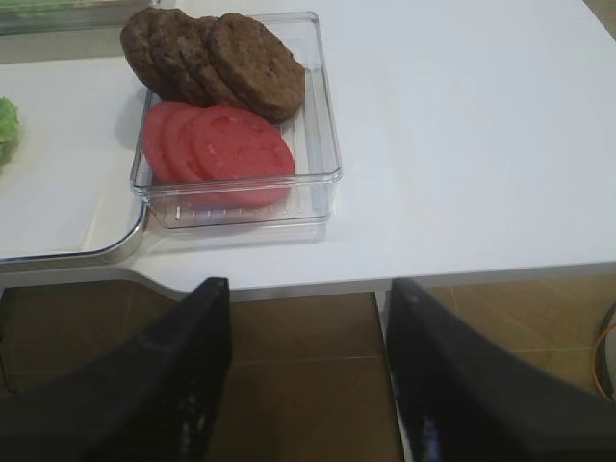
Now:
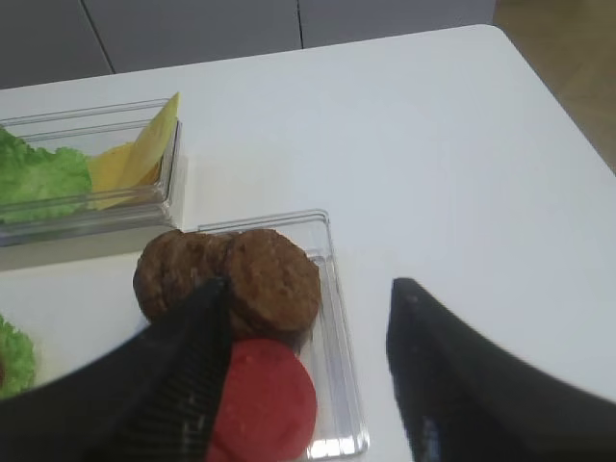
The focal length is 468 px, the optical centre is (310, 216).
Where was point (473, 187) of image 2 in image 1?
[463, 22]
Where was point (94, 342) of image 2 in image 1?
[79, 119]
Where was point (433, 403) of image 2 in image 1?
on the gripper
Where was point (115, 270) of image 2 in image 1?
[102, 68]
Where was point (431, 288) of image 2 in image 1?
[413, 95]
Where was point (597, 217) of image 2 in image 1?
[579, 50]
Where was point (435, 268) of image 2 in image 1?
[419, 81]
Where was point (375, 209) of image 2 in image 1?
[365, 35]
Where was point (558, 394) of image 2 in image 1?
on the gripper
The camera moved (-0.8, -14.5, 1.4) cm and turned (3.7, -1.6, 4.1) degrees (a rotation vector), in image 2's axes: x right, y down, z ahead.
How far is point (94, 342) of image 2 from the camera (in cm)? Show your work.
In image 1: (79, 119)
Lens distortion: small
With the camera's turn undone = (79, 119) rotated by (-3.7, 1.6, -4.1) degrees = (92, 167)
Parallax in y = 167 - 342 = -175 px
Pixels from centre = 167 - 216 = -49 px
Depth = (focal length * move down - pixels from centre * move ahead) / parallax = (468 * (-14.5) - (-49) * 1.4) / (-175) = (-6786 - (-68.6)) / (-175) = -6717.4 / (-175) = 38.4 cm
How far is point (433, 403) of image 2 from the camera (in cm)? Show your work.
In image 1: it moves with the camera, so can't triangulate
Depth ≈ 8.3 cm
